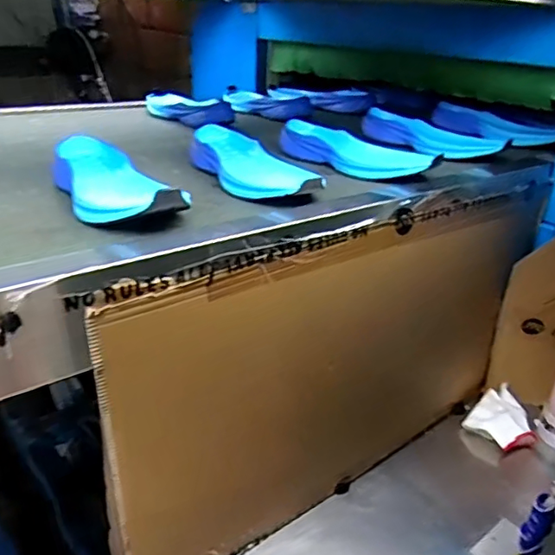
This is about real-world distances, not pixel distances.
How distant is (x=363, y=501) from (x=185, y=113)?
0.769 m

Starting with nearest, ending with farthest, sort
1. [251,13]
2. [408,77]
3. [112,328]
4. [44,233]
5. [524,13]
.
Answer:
[112,328]
[44,233]
[524,13]
[408,77]
[251,13]

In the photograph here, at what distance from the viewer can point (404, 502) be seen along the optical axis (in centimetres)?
79.5

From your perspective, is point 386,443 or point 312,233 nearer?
point 312,233

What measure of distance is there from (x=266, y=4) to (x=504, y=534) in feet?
4.120

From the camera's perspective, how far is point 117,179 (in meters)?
0.615

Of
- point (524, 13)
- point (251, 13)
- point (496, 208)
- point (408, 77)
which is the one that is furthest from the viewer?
point (251, 13)

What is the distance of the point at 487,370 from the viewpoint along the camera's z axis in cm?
103.7

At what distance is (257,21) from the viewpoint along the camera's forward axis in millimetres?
1430

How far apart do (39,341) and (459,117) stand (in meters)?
0.920

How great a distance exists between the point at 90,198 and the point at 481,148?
0.617 metres

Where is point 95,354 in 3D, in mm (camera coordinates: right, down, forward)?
(-156, 66, 475)

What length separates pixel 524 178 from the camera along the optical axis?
840mm

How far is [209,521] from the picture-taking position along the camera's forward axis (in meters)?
0.657

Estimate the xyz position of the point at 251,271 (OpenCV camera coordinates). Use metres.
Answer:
(-0.025, -0.006, 0.553)

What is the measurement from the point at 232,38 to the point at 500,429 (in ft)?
3.878

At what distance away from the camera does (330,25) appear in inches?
51.97

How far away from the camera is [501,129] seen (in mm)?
1051

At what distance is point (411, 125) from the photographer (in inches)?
38.75

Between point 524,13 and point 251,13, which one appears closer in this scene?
point 524,13

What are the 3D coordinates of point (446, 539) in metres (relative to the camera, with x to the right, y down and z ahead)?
(0.226, 0.350, 0.740)

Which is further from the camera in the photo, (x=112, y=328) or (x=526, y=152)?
(x=526, y=152)

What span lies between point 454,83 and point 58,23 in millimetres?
1343
